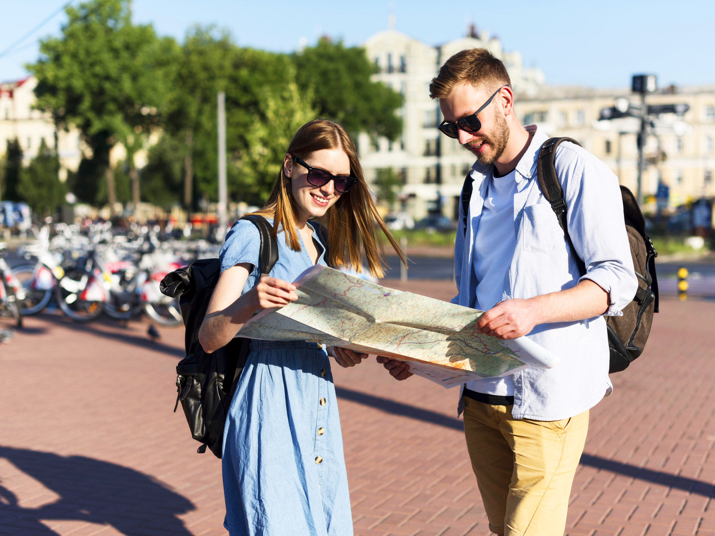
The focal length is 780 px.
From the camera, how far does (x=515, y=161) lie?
225 cm

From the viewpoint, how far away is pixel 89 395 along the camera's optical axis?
6.83 metres

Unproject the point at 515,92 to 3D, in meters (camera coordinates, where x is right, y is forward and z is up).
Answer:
(14.19, 69.76, 15.77)

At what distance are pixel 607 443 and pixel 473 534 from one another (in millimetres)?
1964

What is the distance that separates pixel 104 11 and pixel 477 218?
44.3 metres

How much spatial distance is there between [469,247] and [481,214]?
0.11 metres

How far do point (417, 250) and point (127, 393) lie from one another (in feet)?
89.8

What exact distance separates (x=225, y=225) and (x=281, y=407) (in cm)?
1617

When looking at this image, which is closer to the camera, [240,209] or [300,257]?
[300,257]

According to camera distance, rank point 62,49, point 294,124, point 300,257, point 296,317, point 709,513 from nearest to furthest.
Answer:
point 296,317, point 300,257, point 709,513, point 294,124, point 62,49

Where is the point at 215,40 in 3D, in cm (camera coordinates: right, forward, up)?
(-936, 5163, 1496)

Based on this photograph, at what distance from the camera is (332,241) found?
2.55 m

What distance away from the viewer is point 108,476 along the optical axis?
4644mm

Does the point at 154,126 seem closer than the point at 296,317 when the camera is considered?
No

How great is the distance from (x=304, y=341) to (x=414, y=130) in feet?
223

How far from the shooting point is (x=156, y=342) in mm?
9715

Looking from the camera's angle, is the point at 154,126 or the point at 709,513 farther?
the point at 154,126

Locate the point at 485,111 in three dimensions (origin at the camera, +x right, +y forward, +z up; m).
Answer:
(0.36, 2.19, 0.44)

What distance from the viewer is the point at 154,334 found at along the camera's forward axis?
31.3ft

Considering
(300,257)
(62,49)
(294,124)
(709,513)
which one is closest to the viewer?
(300,257)

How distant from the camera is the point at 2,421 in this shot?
234 inches

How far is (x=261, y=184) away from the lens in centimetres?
3042

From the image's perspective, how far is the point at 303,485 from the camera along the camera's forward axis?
7.40 ft
